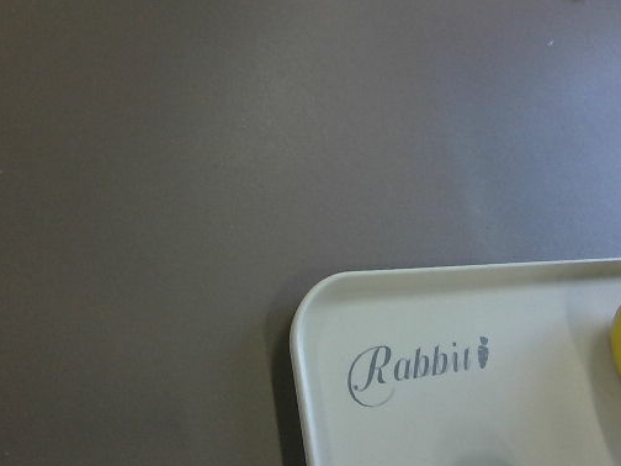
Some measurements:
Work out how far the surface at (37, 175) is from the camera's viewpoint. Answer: Approximately 0.249 meters.
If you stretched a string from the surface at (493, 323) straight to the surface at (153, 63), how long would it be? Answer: Approximately 0.225 meters.
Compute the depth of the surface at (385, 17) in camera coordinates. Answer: Approximately 0.369 meters.
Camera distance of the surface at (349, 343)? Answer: Approximately 0.275 meters.
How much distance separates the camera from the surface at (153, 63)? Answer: Approximately 0.290 meters.
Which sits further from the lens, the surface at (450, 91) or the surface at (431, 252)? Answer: The surface at (450, 91).
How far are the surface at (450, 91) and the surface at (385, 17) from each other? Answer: Approximately 0.064 meters.
